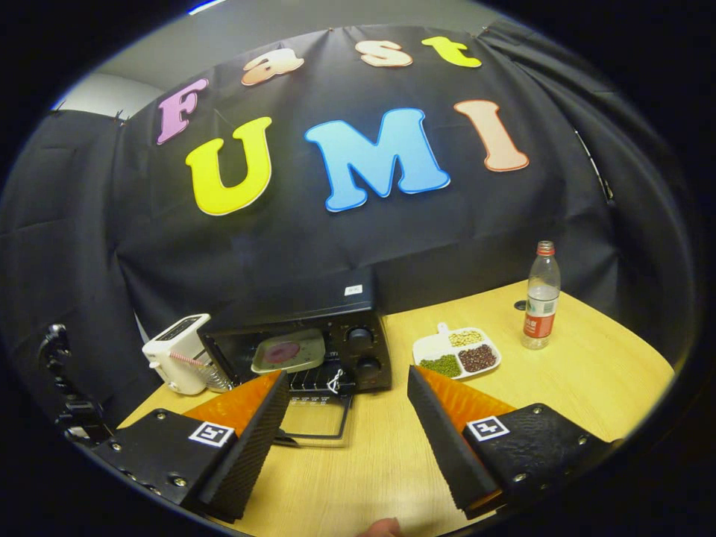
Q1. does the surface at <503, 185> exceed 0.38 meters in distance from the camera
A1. Yes.

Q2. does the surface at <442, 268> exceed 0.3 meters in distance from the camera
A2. Yes.

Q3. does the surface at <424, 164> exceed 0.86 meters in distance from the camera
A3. No.

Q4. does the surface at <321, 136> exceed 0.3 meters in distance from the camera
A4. Yes.

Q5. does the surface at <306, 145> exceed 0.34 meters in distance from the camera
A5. Yes.

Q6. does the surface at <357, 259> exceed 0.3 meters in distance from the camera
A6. Yes.

